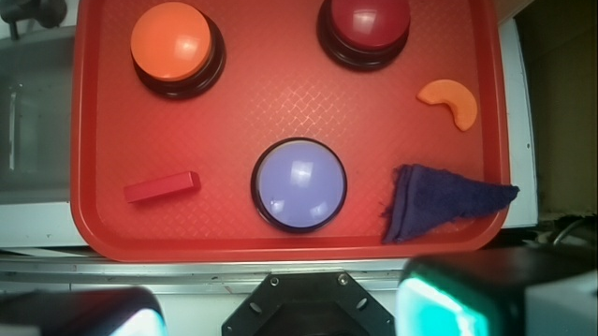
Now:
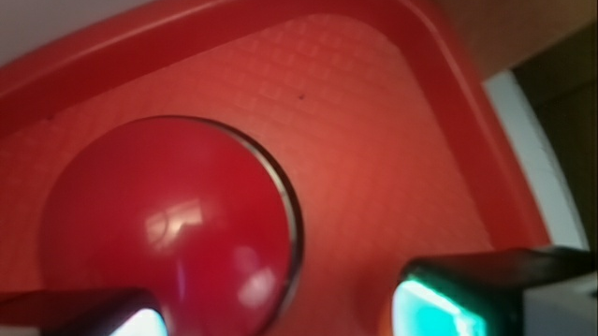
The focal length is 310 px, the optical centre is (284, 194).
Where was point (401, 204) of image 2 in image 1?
[446, 56]
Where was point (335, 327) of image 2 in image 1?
[403, 86]
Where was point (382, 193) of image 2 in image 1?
[440, 49]
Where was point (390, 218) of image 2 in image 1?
[440, 59]
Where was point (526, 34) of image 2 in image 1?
[513, 2]
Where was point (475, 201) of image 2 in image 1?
[478, 69]
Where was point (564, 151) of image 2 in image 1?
[533, 76]
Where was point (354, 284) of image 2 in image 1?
[416, 75]
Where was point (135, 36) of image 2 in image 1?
out of view
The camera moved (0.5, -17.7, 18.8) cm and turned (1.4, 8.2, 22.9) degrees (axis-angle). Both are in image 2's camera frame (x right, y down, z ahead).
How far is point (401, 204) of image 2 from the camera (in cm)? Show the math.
Match in image 1: (446, 56)
Lens distortion: too large to triangulate
Depth by eye ≈ 12.7 cm
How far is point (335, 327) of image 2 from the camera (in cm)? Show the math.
Match in image 1: (403, 86)
Lens distortion: small
Without the rotation = (403, 86) rotated by (-1.4, -8.2, -22.9) degrees = (308, 70)
Disparity in y = 70 - 327 = -257 px
Pixels from centre = 70 - 194 = -124 px
Depth = (focal length * move down - pixels from centre * move ahead) / disparity = (310 * (-17.7) - (-124) * 18.8) / (-257) = (-5487 - (-2331.2)) / (-257) = -3155.8 / (-257) = 12.3 cm
